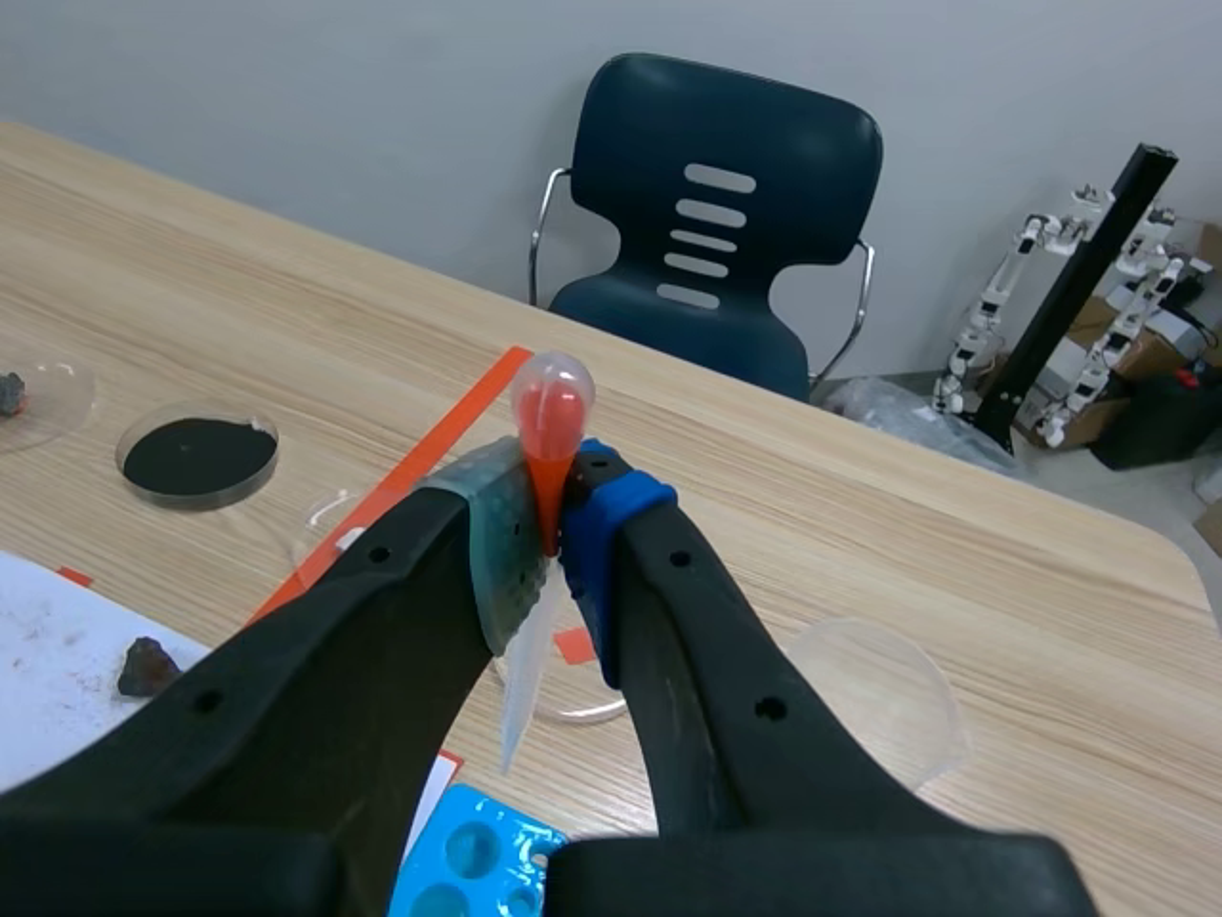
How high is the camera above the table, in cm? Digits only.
35.1
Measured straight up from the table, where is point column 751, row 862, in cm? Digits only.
30.5
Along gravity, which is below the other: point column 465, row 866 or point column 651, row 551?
point column 465, row 866
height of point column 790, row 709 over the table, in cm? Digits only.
29.4
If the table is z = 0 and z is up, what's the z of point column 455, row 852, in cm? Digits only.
7.2
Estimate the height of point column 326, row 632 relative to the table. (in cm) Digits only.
28.6
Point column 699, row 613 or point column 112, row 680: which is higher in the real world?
point column 699, row 613
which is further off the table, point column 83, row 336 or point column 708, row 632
point column 708, row 632
